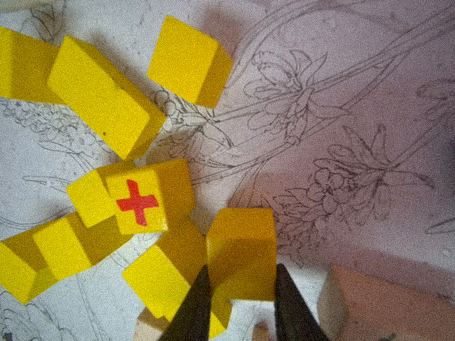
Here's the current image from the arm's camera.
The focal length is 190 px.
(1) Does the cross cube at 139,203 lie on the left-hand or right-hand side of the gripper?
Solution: left
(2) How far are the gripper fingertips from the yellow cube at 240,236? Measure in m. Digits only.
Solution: 0.026
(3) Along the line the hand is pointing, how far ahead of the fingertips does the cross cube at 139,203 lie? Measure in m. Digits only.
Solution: 0.011
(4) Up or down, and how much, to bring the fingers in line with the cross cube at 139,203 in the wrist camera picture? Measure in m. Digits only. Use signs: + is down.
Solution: -0.033
